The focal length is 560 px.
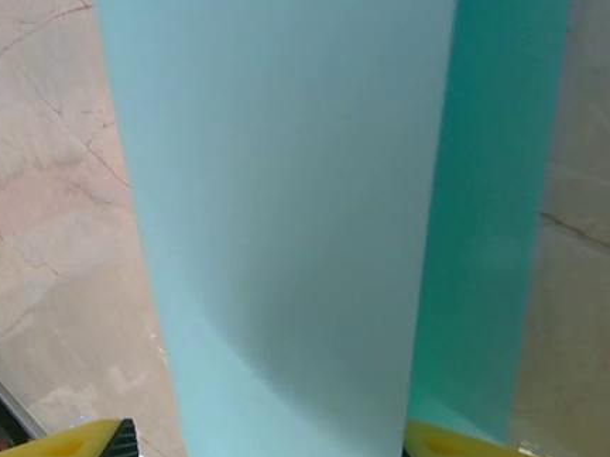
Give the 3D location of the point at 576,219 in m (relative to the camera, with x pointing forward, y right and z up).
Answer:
(0.075, 0.034, 0.001)

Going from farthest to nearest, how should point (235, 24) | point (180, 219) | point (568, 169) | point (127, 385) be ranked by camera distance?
point (127, 385), point (180, 219), point (235, 24), point (568, 169)

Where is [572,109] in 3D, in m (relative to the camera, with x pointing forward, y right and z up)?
(0.070, 0.032, 0.014)

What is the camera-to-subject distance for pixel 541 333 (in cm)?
8.4

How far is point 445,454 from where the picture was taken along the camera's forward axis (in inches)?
3.00

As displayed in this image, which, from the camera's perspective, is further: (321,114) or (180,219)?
(180,219)

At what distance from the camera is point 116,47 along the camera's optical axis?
122 millimetres

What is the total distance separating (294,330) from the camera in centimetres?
11.8

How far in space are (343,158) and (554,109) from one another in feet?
0.10

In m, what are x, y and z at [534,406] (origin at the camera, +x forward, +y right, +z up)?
(0.090, 0.036, -0.028)

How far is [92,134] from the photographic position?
0.15 metres

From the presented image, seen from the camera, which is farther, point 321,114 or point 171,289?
point 171,289

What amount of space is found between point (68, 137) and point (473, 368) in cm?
12.6

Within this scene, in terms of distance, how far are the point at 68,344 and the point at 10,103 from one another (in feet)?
0.36

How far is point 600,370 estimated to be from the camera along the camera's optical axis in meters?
0.08

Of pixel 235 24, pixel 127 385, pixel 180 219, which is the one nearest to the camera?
pixel 235 24

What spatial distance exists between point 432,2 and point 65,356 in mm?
223

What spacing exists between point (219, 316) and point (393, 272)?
56mm

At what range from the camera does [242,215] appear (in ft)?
0.38

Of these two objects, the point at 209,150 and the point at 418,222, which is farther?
the point at 209,150

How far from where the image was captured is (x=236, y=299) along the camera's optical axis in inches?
5.03

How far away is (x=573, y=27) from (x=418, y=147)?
0.081 feet

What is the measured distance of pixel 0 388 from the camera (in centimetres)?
37.0
